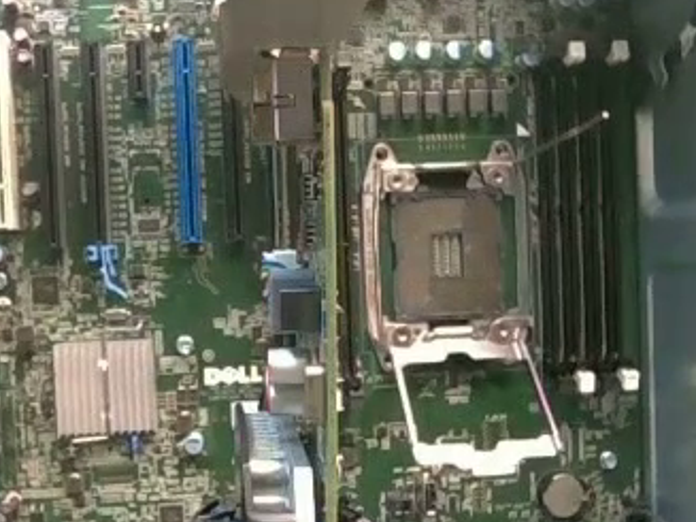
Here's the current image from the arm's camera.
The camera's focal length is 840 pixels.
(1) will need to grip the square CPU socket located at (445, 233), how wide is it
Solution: 5.1 cm
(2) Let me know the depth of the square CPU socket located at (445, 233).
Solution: 38.4 cm
